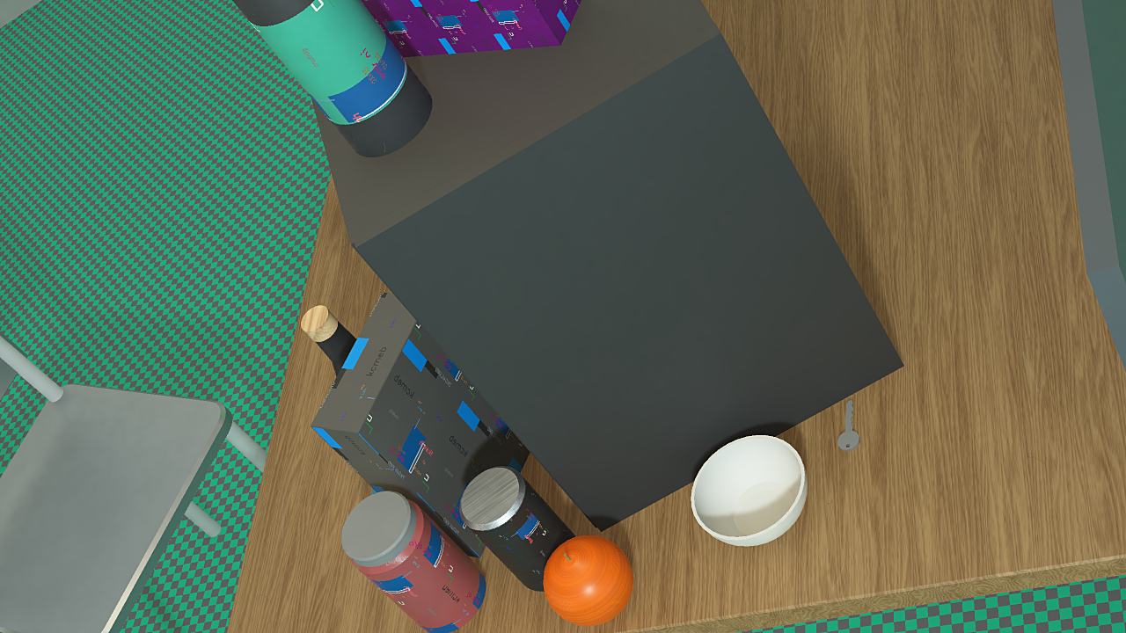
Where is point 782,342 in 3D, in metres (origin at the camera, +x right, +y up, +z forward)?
(0.191, -0.023, 1.513)

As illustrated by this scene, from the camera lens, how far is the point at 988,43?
69.63 inches

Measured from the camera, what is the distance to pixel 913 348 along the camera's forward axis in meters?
1.58

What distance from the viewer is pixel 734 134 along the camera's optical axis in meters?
1.34

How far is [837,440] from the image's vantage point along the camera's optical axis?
1.56 m

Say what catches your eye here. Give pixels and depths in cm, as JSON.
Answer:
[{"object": "bowl", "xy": [750, 491], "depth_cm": 156.4}, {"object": "key", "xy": [849, 432], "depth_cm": 155.5}]

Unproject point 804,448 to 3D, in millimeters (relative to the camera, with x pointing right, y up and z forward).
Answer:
(218, -119, 1571)

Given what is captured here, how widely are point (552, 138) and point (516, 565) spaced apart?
449 mm

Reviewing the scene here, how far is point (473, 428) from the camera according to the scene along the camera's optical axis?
1.64 m

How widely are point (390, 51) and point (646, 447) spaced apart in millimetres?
441

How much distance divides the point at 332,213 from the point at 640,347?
0.73 m

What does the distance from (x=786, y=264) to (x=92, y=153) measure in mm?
3109

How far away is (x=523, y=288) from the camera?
1.39 m

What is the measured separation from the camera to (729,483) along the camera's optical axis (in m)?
1.57

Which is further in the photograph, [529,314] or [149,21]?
[149,21]

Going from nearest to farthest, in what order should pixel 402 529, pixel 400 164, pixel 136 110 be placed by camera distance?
1. pixel 400 164
2. pixel 402 529
3. pixel 136 110

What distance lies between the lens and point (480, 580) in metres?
1.63

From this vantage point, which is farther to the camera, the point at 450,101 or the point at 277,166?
the point at 277,166
